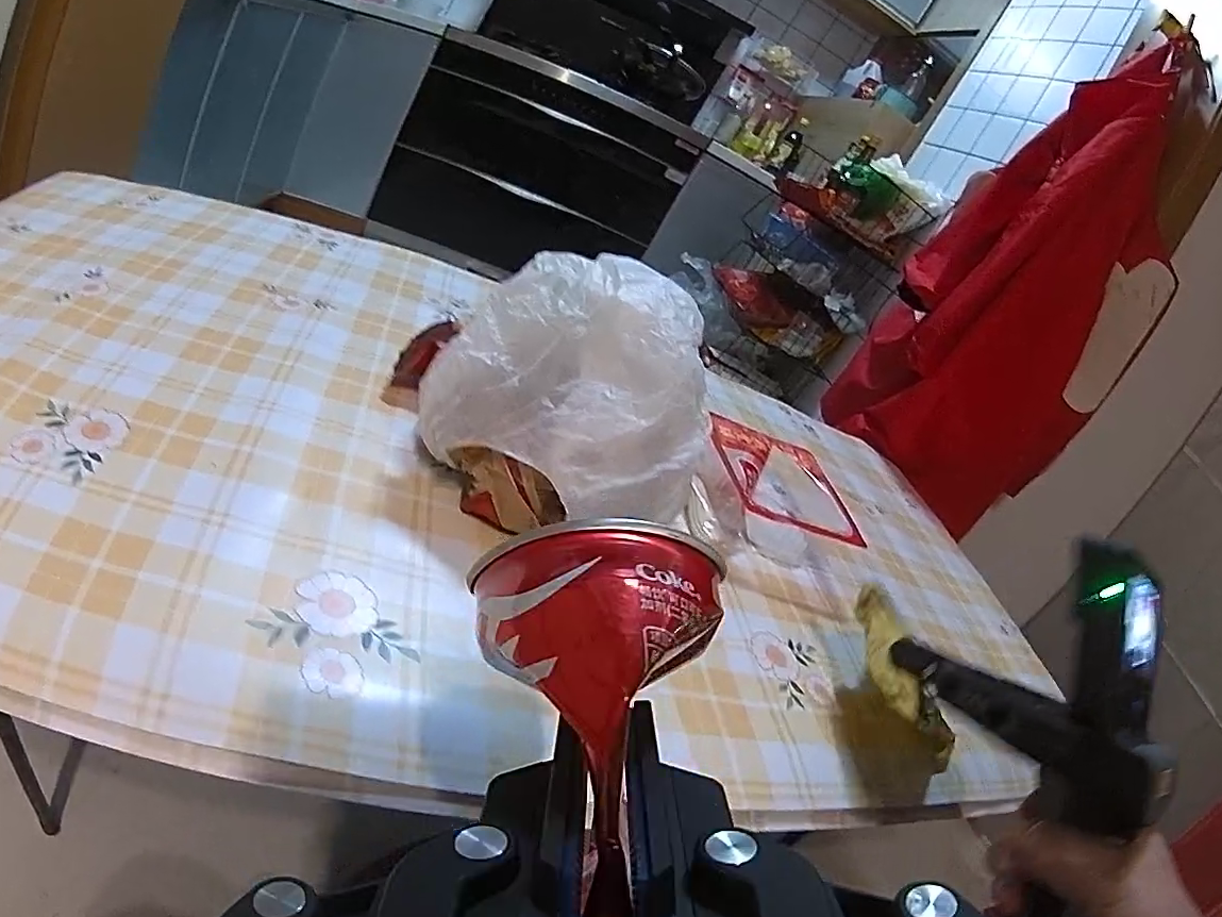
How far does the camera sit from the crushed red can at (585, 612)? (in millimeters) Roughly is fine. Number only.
116
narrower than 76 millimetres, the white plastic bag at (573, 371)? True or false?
False
